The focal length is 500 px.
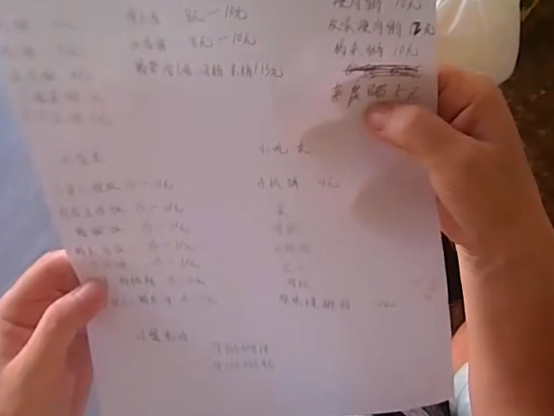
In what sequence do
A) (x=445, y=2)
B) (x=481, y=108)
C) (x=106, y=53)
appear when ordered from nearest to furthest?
(x=481, y=108), (x=106, y=53), (x=445, y=2)

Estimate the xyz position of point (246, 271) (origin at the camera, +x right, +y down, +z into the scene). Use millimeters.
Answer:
(-15, 34, 275)

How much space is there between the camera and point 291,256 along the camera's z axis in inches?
10.25

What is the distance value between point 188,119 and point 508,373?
239 millimetres

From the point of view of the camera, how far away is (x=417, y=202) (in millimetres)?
245

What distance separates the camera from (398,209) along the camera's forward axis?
0.246 m

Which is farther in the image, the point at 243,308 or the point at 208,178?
the point at 243,308

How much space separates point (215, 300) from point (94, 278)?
70 mm

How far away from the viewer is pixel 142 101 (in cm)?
24.9

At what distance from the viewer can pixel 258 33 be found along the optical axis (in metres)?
0.216

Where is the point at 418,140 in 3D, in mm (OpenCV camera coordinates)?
(62, -29, 209)

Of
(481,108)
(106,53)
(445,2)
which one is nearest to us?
(481,108)

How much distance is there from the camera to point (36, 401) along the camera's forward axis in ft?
0.967

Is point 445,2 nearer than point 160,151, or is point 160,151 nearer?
point 160,151

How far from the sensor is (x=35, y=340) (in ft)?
0.934

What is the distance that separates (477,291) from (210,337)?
15.7 centimetres

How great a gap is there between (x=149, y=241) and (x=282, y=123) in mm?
107

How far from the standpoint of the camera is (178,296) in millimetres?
297

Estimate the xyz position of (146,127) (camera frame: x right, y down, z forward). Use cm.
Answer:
(-6.3, -4.0, 25.5)

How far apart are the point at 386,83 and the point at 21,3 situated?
16.7 centimetres

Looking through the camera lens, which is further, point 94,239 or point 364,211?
point 94,239

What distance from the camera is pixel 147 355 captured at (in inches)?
12.29

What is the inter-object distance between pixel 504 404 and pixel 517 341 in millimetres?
60
